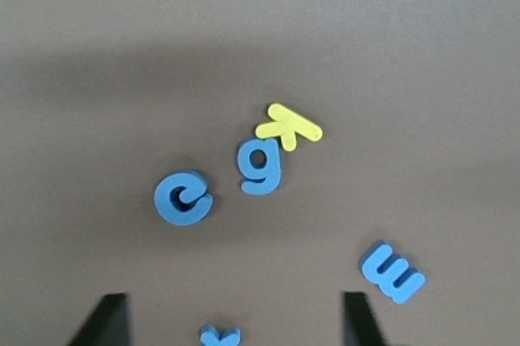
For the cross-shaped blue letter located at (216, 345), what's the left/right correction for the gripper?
0.019 metres left
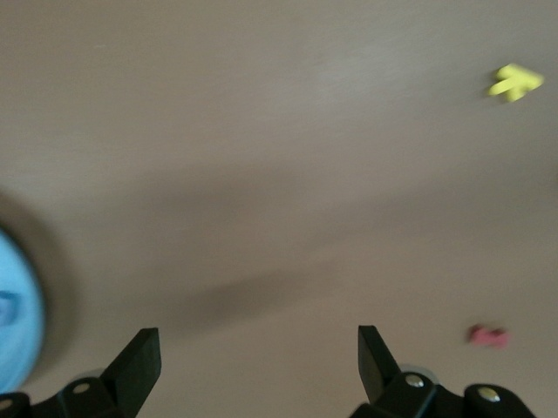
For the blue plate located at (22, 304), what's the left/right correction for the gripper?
0.201 metres left
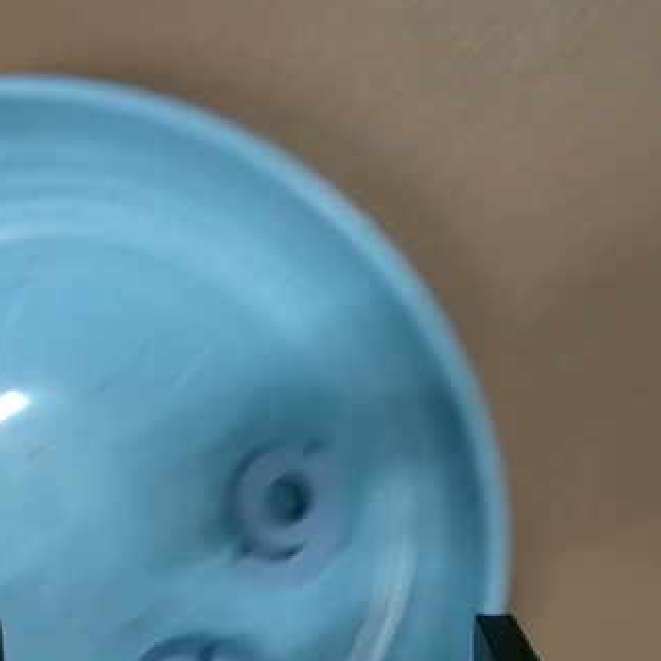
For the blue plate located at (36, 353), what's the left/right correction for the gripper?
0.049 metres left
